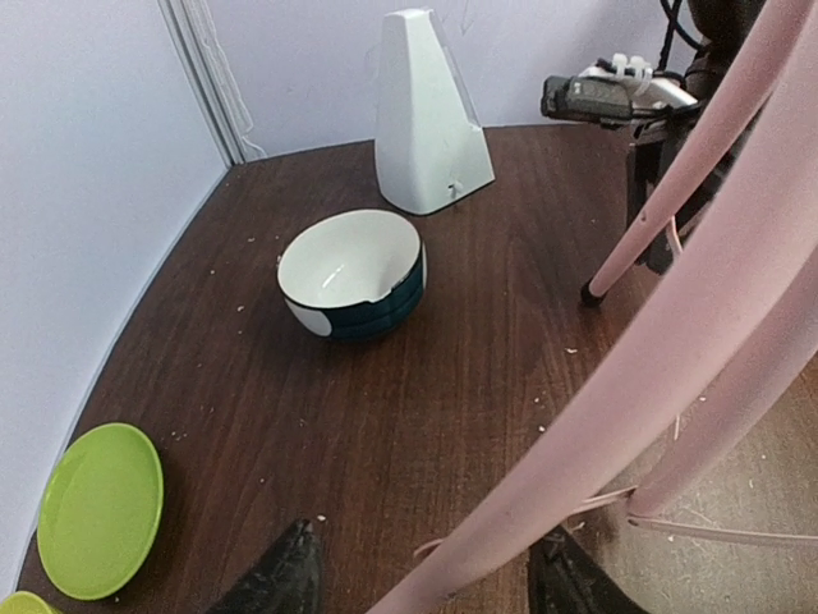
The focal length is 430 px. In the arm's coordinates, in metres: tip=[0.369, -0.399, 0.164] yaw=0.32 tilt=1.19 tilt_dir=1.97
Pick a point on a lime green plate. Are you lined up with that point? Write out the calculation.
Lime green plate: at (100, 512)
Spot straight below the gripper: (476, 601)
Gap right in the picture: about -0.289 m
Gap up in the picture: about 0.036 m
Picture right, in the arm's axes = (cos(yaw), sin(yaw)) = (cos(0.32), sin(0.32)) = (0.949, 0.315)
Picture up, in the arm's axes = (-sin(yaw), cos(yaw)) = (-0.315, 0.949)
Move = gap right * picture right + gap up * picture up = -0.289 * (0.949, 0.315) + 0.036 * (-0.315, 0.949) = (-0.286, -0.057) m
Target = tip + move = (0.369, -0.399) + (-0.286, -0.057) = (0.083, -0.456) m
Length of the move = sqrt((-0.286)^2 + (-0.057)^2) = 0.292 m
Lined up (within 0.02 m)? 0.292 >= 0.02, so no
